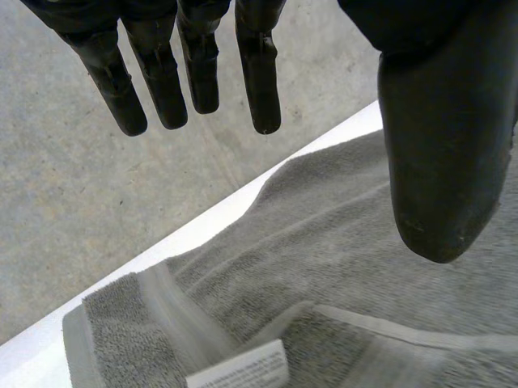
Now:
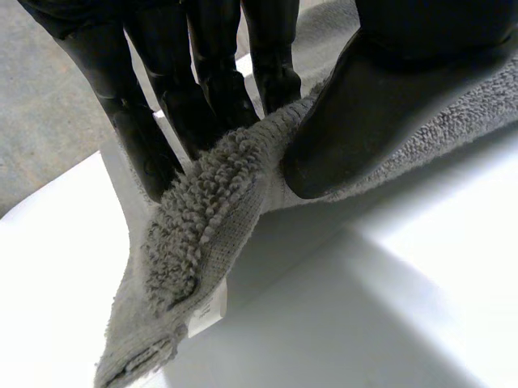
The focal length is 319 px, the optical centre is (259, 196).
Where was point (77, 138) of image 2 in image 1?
[54, 285]
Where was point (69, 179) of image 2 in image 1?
[35, 335]
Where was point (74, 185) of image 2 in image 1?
[37, 346]
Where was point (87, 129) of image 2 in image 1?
[67, 274]
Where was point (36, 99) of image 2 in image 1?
[17, 246]
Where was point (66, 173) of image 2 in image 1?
[34, 326]
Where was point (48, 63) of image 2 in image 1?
[35, 211]
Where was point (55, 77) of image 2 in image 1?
[40, 224]
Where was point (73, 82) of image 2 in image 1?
[58, 228]
